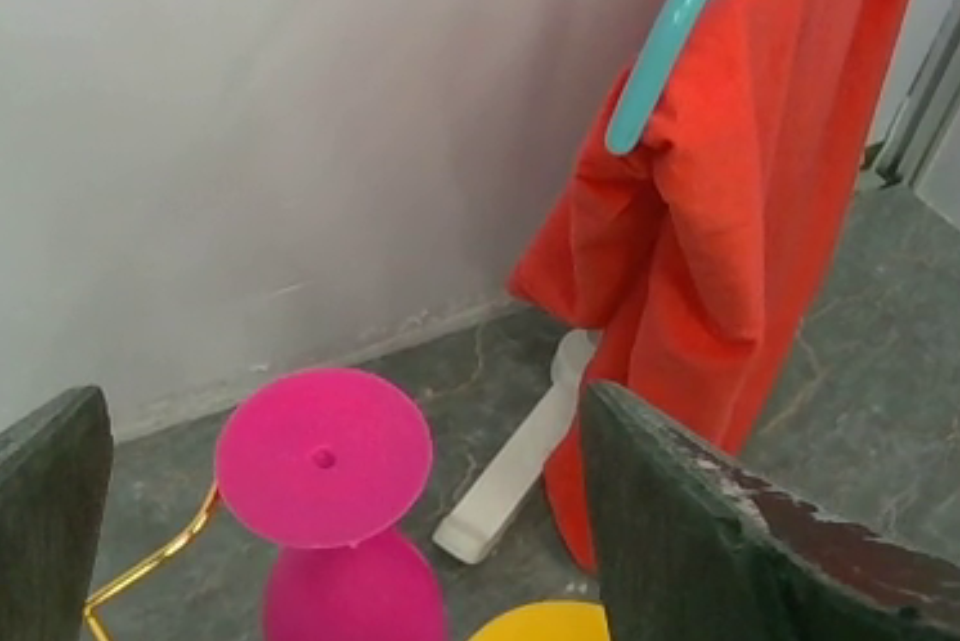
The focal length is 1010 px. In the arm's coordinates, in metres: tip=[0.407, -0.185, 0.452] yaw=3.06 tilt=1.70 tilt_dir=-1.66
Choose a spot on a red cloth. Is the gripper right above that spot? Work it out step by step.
Red cloth: pixel (685, 248)
Where the gripper would land: below the image
Gap right in the image ≈ 0.132 m
Gap up in the image ≈ 0.189 m
Image right, in the arm's axes = (cos(yaw), sin(yaw)) = (cos(3.06), sin(3.06)) = (-0.997, 0.082)
Image up, in the arm's axes = (-sin(yaw), cos(yaw)) = (-0.082, -0.997)
Move = gap right × image right + gap up × image up = 0.132 × (-0.997, 0.082) + 0.189 × (-0.082, -0.997) = (-0.147, -0.178) m
Goal = tip + move = (0.407, -0.185) + (-0.147, -0.178) = (0.260, -0.363) m
Length of the move = √((-0.147)² + (-0.178)²) = 0.231 m
Lined up (within 0.02 m)? 0.231 ≥ 0.02, so no
